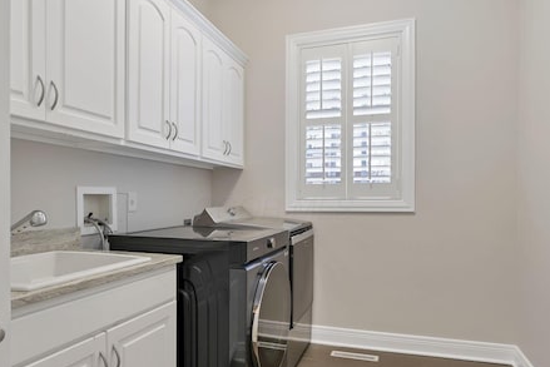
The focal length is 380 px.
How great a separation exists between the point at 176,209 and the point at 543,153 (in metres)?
2.27

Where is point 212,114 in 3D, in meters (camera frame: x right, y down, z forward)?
(-0.42, -0.45, 2.56)

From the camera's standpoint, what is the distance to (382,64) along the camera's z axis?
2879 mm

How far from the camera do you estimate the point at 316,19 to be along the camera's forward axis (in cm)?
306

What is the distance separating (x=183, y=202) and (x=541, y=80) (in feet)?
7.70

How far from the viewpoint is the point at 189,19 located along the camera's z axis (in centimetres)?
228

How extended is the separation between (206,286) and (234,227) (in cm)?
73

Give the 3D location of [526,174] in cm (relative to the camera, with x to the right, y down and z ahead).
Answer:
(156, -5, 238)

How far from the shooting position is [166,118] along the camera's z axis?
6.69 ft

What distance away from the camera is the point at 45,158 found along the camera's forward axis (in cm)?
166

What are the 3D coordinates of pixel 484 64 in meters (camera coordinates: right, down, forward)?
(1.43, -0.81, 2.67)

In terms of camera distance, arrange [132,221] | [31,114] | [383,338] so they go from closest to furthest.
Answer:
[31,114]
[132,221]
[383,338]

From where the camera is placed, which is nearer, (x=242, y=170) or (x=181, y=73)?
(x=181, y=73)

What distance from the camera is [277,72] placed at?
3120 mm

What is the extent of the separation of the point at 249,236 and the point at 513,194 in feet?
6.28

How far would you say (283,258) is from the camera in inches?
84.2

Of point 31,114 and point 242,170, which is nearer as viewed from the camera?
point 31,114

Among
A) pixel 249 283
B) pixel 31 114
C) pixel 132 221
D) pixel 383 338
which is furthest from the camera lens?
pixel 383 338

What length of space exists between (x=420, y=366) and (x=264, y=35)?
8.95 ft

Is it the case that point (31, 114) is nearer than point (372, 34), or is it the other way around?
point (31, 114)

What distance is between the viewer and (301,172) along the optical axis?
304 centimetres

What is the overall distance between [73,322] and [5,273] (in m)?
0.41

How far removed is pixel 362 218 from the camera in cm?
286
